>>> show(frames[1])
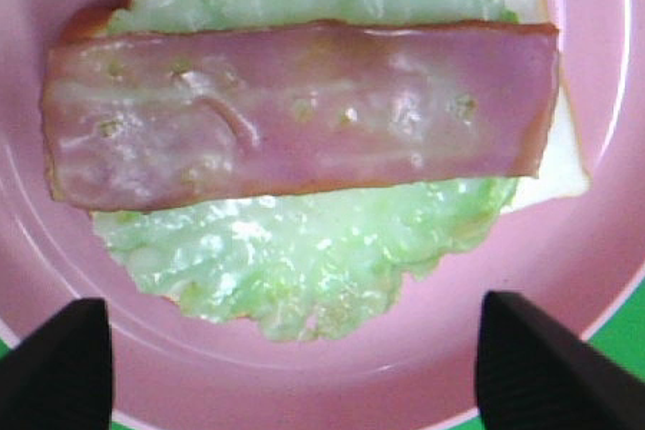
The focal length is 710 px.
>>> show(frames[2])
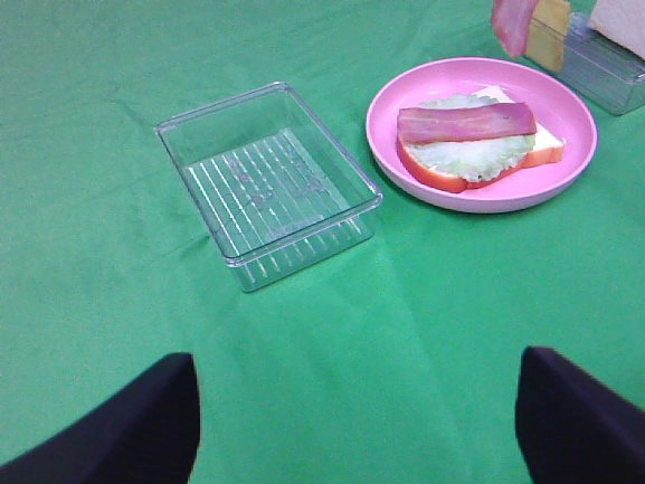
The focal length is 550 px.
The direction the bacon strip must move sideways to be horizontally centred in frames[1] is right.
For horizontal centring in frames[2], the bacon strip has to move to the left.
